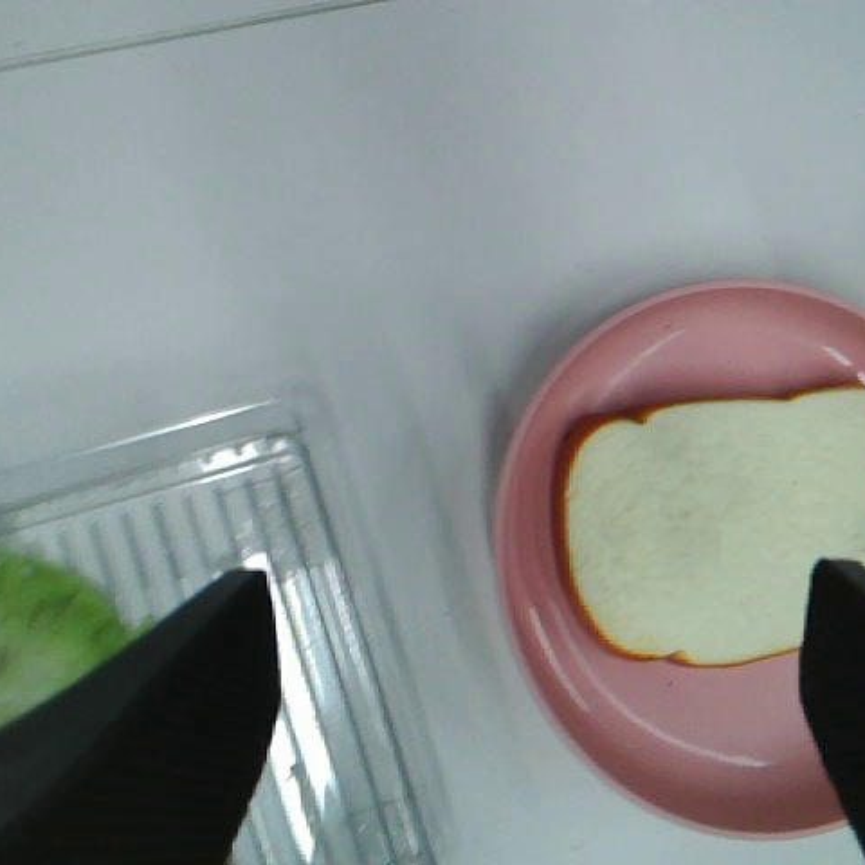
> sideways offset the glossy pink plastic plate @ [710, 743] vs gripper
Right: 71 millimeters.
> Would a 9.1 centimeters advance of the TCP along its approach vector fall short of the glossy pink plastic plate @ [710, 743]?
Yes.
